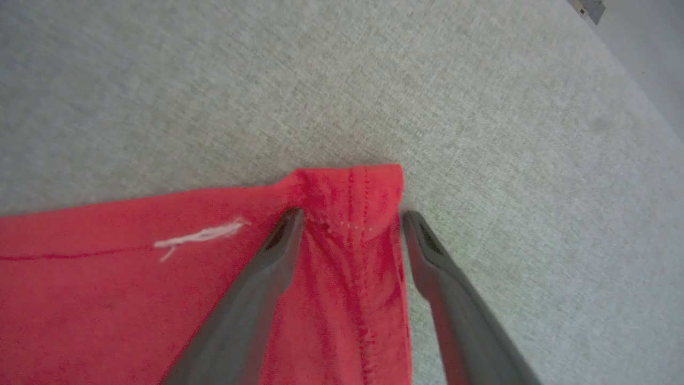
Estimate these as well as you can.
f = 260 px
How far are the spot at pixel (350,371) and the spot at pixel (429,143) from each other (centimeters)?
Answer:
9.0
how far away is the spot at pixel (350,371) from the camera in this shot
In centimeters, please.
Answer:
9.5
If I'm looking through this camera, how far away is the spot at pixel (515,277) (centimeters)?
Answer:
11.6
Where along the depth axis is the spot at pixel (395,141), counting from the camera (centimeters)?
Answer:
9.7
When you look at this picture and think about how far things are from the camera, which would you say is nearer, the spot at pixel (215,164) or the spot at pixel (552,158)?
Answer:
spot at pixel (215,164)
